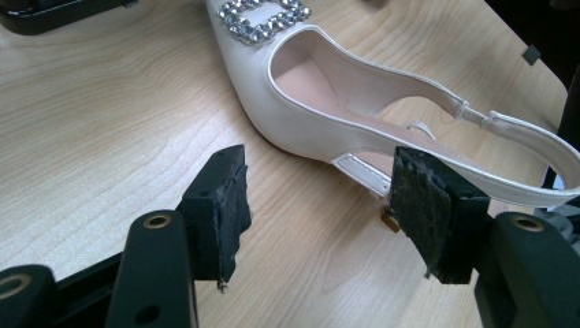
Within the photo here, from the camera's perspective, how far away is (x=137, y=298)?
49 mm

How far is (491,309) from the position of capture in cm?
6.6

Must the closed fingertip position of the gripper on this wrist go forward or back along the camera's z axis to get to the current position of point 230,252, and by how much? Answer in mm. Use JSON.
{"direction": "back", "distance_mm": 31}

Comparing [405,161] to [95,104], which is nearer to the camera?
[405,161]

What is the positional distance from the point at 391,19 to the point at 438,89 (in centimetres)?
19.7

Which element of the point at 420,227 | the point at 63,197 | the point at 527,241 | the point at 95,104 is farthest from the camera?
the point at 95,104

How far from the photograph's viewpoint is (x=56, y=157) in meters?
0.15

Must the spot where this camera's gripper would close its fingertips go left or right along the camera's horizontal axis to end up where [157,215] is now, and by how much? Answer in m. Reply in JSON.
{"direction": "left", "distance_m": 0.041}

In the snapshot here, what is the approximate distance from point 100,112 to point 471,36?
41.9cm

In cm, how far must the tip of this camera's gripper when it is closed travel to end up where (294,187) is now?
8.6

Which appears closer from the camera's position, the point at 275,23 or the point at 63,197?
the point at 63,197

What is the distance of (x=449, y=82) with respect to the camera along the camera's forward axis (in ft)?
1.04

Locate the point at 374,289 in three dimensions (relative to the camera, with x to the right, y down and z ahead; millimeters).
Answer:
(55, 82, 194)

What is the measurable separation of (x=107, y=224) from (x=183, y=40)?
13.3cm

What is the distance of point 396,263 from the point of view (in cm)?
20.8

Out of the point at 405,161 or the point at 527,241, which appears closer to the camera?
the point at 527,241

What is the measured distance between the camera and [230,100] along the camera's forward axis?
0.20 m

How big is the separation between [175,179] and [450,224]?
0.472 feet

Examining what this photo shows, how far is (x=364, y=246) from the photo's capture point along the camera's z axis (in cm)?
20.3

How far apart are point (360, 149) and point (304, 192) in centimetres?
5.9

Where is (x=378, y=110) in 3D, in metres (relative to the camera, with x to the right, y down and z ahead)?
(0.060, -0.037, 0.201)

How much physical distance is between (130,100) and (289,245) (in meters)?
0.13

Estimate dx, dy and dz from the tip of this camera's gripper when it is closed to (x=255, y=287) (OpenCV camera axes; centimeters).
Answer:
(-2.9, 6.2, 5.3)

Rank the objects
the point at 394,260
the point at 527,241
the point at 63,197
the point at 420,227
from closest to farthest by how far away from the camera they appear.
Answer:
the point at 527,241 < the point at 420,227 < the point at 63,197 < the point at 394,260

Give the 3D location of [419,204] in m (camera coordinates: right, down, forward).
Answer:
(0.038, 0.012, 0.088)

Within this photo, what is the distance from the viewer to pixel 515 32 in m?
0.46

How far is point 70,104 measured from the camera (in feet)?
0.54
